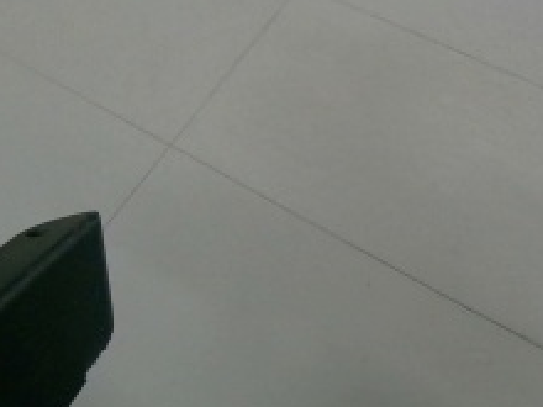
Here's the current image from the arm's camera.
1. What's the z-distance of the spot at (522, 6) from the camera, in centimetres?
approx. 21.7 cm
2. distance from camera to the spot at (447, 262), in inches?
approx. 7.0 in
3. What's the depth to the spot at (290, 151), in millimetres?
approx. 202 mm
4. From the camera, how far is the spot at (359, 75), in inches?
approx. 8.4 in
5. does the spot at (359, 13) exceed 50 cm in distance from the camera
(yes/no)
no
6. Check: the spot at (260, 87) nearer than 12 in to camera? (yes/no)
yes
